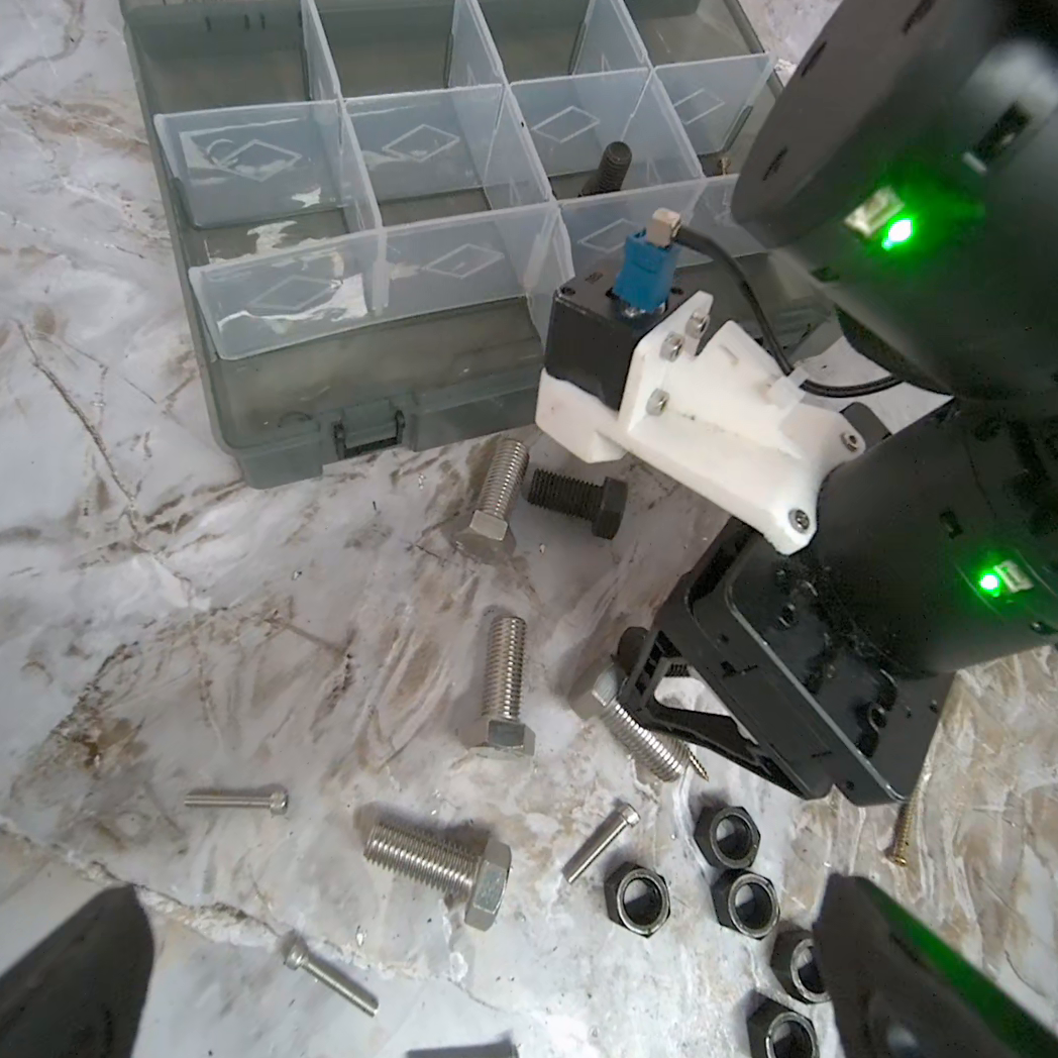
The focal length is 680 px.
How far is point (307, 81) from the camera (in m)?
0.34
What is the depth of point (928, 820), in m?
0.29
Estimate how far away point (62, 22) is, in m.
0.34
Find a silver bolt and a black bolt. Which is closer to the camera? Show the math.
Silver bolt: pixel (302, 960), depth ≈ 23.2 cm
Black bolt: pixel (598, 502), depth ≈ 29.1 cm
Comparison: 23.2 < 29.1
Closer: silver bolt
